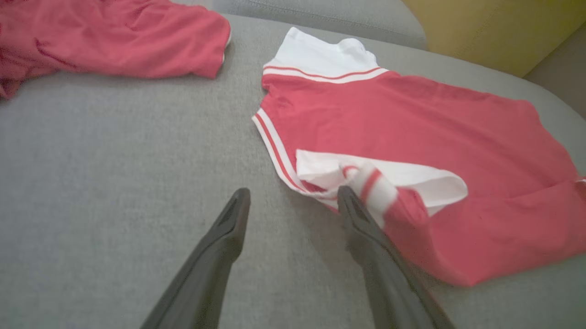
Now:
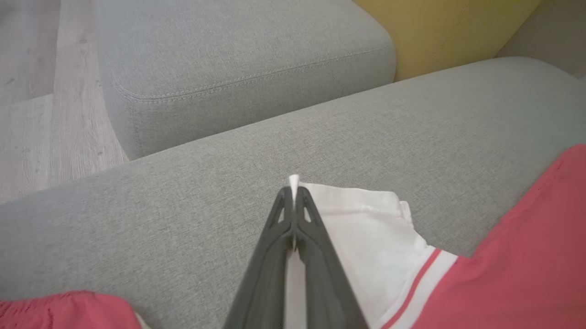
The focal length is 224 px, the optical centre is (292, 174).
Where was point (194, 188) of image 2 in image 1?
[265, 20]
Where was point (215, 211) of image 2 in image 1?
[273, 28]
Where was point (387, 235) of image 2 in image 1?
[359, 56]
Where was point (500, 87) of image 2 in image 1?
[487, 70]
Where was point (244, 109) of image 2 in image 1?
hidden
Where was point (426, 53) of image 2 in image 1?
[449, 55]
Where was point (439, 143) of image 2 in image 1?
[417, 61]
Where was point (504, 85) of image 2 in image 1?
[492, 71]
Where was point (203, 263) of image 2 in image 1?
[260, 36]
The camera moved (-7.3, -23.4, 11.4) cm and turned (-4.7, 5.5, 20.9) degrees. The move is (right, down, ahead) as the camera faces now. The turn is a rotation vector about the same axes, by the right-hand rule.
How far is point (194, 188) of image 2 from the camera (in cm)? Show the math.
In image 1: (265, 20)
Lens distortion: small
Without the rotation = (265, 20) rotated by (4.7, -5.5, -20.9) degrees = (179, 13)
Shift in y = 13 - 188 = -175 px
Pixels from centre = 13 - 174 = -161 px
Depth = (focal length * move down - pixels from centre * move ahead) / shift = (224 * (-23.4) - (-161) * 11.4) / (-175) = (-5241.6 - (-1835.4)) / (-175) = -3406.2 / (-175) = 19.5 cm
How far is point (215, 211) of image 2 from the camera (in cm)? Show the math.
In image 1: (273, 28)
Lens distortion: small
Without the rotation = (273, 28) rotated by (4.7, -5.5, -20.9) degrees = (191, 19)
Shift in y = 19 - 211 = -192 px
Pixels from centre = 19 - 174 = -155 px
Depth = (focal length * move down - pixels from centre * move ahead) / shift = (224 * (-23.4) - (-155) * 11.4) / (-192) = (-5241.6 - (-1767)) / (-192) = -3474.6 / (-192) = 18.1 cm
